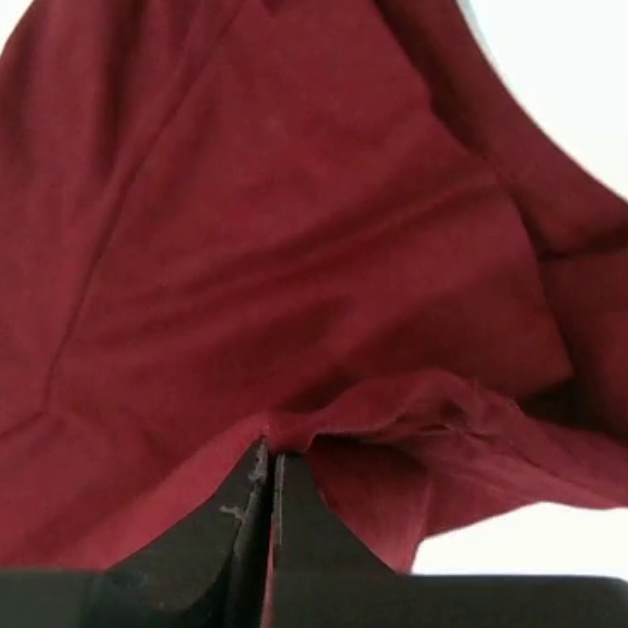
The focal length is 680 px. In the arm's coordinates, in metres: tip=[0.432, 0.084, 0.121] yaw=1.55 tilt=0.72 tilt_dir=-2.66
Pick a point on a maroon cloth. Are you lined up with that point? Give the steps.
Maroon cloth: pixel (239, 203)
Spot straight below the gripper: (363, 386)
Offset right in the image ≈ -0.059 m
Offset up in the image ≈ 0.054 m
Image right, in the arm's axes = (cos(yaw), sin(yaw)) = (cos(1.55), sin(1.55)) = (0.021, 1.000)
Image up, in the arm's axes = (-sin(yaw), cos(yaw)) = (-1.000, 0.021)
Move = offset right · image right + offset up · image up = -0.059 · (0.021, 1.000) + 0.054 · (-1.000, 0.021) = (-0.055, -0.058) m
Goal = tip + move = (0.432, 0.084) + (-0.055, -0.058) = (0.377, 0.026) m
Distance to move = √((-0.055)² + (-0.058)²) = 0.080 m
Lined up (within 0.02 m)? 0.080 ≥ 0.02, so no
